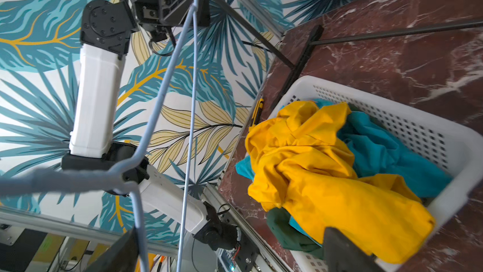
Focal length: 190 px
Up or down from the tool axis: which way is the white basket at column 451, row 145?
down
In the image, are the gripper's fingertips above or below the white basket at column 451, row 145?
below
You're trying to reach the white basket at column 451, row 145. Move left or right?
right
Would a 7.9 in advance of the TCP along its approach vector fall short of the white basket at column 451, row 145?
no
